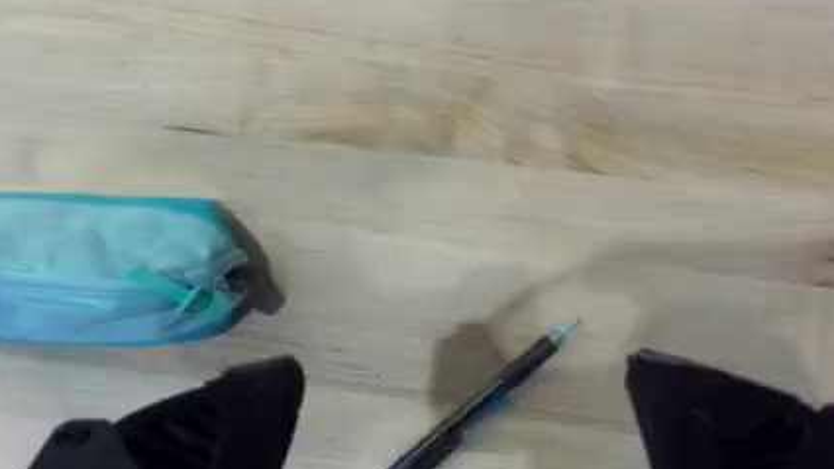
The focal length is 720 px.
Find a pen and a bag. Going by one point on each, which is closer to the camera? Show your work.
Pen: at (436, 446), depth: about 39.3 cm
Bag: at (44, 269), depth: about 33.2 cm
Comparison: 33.2 < 39.3
Closer to the camera: bag
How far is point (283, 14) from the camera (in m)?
0.408
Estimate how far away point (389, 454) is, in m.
0.403
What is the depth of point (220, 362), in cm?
41.5
